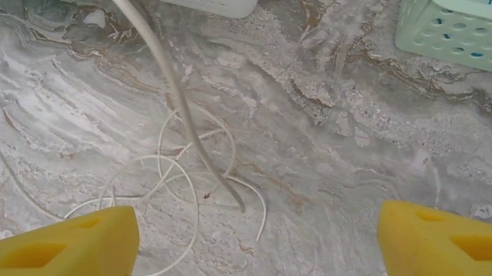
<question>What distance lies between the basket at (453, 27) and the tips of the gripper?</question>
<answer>About 0.216 metres.</answer>
